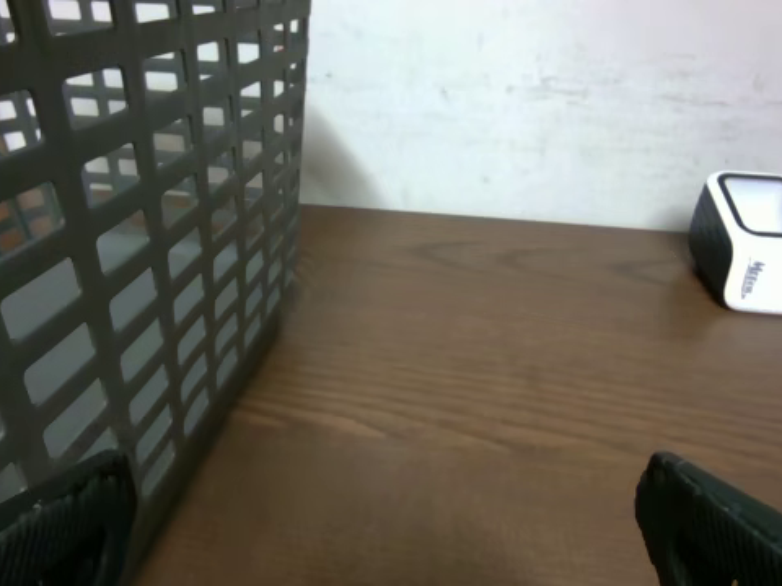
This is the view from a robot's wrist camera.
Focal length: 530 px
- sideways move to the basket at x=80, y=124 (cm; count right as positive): -8
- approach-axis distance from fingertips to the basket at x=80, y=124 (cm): 8
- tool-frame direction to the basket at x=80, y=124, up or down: up
